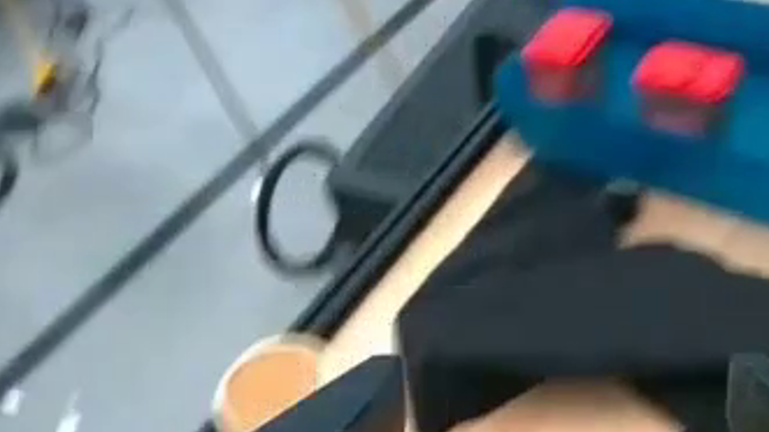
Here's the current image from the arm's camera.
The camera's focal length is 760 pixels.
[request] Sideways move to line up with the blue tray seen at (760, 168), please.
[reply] 171 mm to the right.
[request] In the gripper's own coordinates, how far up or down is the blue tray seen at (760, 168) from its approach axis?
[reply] 54 mm down.
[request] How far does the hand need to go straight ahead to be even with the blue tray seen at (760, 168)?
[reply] 402 mm.
